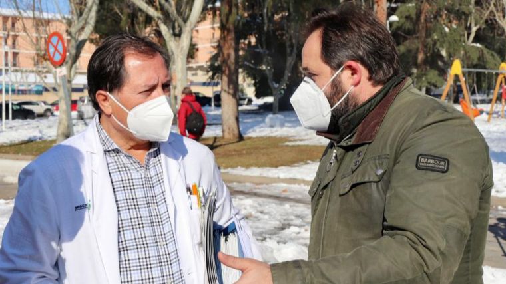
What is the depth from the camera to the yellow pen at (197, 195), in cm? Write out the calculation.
Edges: (193, 183), (200, 207)
True size across the line of sight: about 11.0 cm
Size in the image = sqrt((200 - 193)^2 + (207 - 183)^2) = 25 px
Focal length: about 640 px
Distance = focal length * true size / size in the image = 640 * 11.0 / 25 = 281.6 cm
